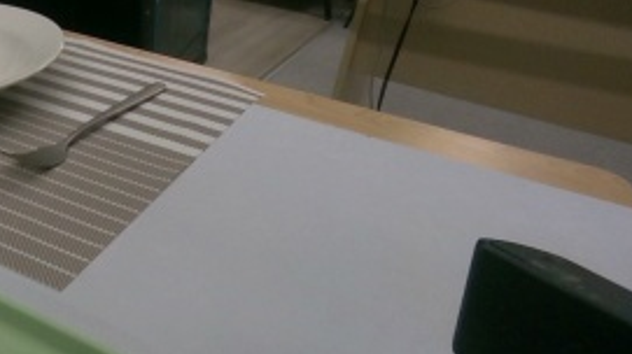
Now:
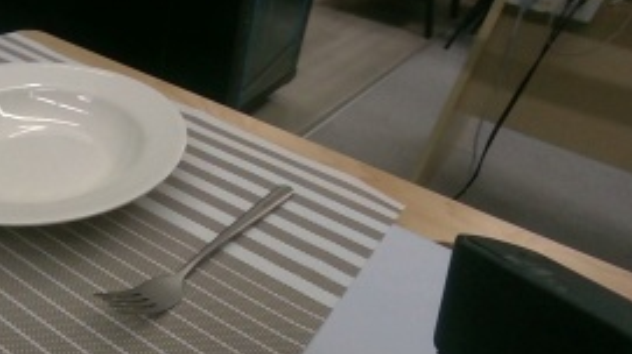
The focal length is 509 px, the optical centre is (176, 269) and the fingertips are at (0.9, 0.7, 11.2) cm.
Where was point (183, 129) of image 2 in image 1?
[61, 40]
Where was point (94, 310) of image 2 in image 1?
out of view
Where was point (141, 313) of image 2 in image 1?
[28, 170]
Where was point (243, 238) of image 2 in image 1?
[121, 119]
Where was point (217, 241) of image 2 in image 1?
[94, 121]
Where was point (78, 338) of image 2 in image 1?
out of view
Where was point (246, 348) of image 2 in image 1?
[120, 185]
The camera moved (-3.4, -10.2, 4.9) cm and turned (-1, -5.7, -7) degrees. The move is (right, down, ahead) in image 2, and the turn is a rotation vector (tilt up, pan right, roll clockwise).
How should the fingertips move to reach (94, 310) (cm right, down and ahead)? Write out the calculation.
In image 1: out of view, so can't triangulate
Depth ~ 28.1 cm
Right of the camera = (x - centre x) * depth / focal length = (94 - 176) * 28.1 / 509 = -4.5 cm
Down from the camera = (y - centre y) * depth / focal length = (310 - 269) * 28.1 / 509 = 2.3 cm
Offset = (right, down, depth) - fingertips = (-4.5, 2.3, 28.1) - (0.9, 0.7, 11.2) = (-5.4, 1.6, 16.9) cm
Between the fingers? no
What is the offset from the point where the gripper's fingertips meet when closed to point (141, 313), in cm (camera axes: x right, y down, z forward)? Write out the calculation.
In image 1: (28, 170)
Lens distortion: small
Corrected for the turn = (28, 170) rotated by (1, 5.7, 7) degrees = (94, 149)
Shift in y = 149 - 313 = -164 px
Pixels from centre = 149 - 269 = -120 px
Depth = (focal length * move down - pixels from centre * move ahead) / shift = (509 * (-10.2) - (-120) * 4.9) / (-164) = (-5191.8 - (-588)) / (-164) = -4603.8 / (-164) = 28.1 cm
Right of the camera = (x - centre x) * depth / focal length = (141 - 176) * 28.1 / 509 = -1.9 cm
Down from the camera = (y - centre y) * depth / focal length = (313 - 269) * 28.1 / 509 = 2.4 cm
Offset = (right, down, depth) - fingertips = (-1.9, 2.4, 28.1) - (0.9, 0.7, 11.2) = (-2.8, 1.7, 16.9) cm
Between the fingers? no
